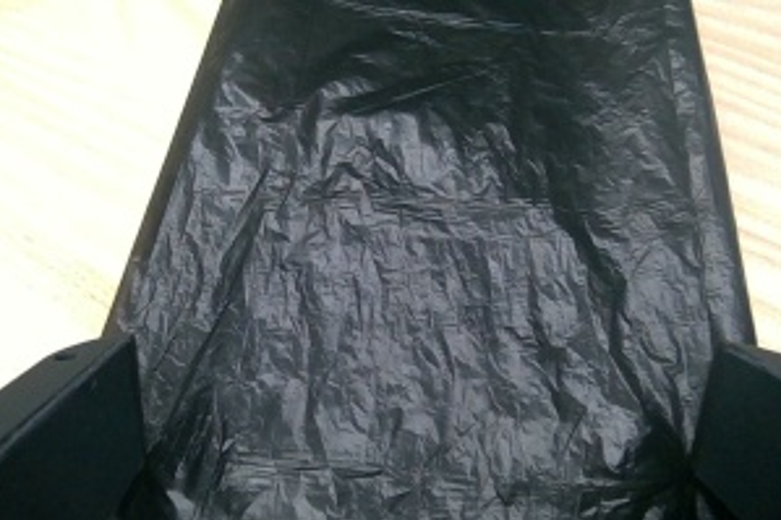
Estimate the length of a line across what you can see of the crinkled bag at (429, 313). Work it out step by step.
Real size ≈ 10.8 cm
Edge pixels: (111, 313), (748, 313)
Apparent size = 748 − 111 = 637 px
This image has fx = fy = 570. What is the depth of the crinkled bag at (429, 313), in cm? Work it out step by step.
Depth = focal length × real size ÷ apparent size = 570 × 10.8 ÷ 637 = 9.7 cm
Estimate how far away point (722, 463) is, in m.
0.079
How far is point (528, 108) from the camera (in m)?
0.121
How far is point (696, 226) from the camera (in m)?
0.102
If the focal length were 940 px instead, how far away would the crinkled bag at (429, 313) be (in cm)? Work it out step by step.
Depth = focal length × real size ÷ apparent size = 940 × 10.8 ÷ 637 = 15.9 cm
